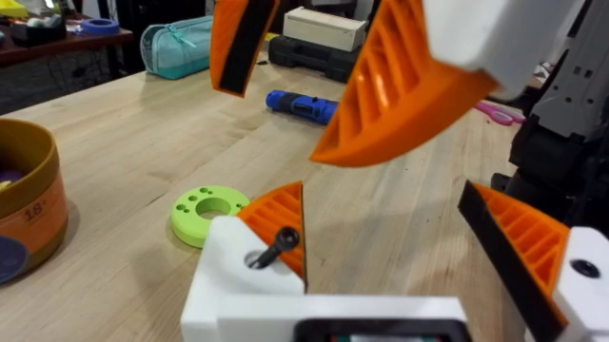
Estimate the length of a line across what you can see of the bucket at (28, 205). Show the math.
Physical span ≈ 12.9 cm
Edge pixels: (34, 124), (34, 269)
Span in the image = 269 - 124 = 145 px
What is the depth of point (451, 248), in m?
0.383
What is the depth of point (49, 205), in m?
0.280
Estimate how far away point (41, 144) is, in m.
0.319
